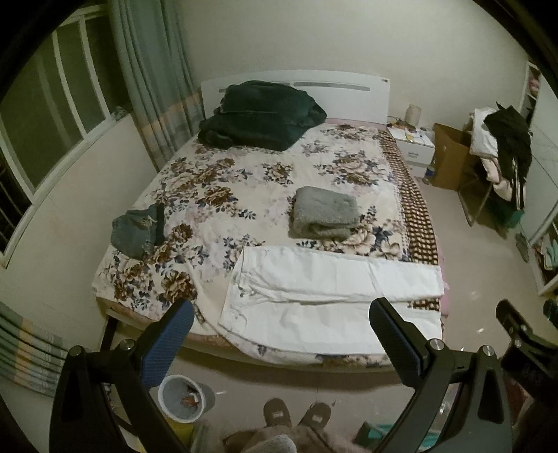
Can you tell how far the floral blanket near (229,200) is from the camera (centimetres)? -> 101.6 cm.
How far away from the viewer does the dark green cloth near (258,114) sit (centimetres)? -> 127.5 cm.
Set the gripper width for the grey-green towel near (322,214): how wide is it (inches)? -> 10.7 in.
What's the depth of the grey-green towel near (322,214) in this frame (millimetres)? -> 795 mm.
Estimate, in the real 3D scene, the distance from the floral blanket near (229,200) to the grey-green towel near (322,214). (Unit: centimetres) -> 47.7 cm.
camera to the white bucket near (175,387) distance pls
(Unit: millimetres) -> 763 mm.
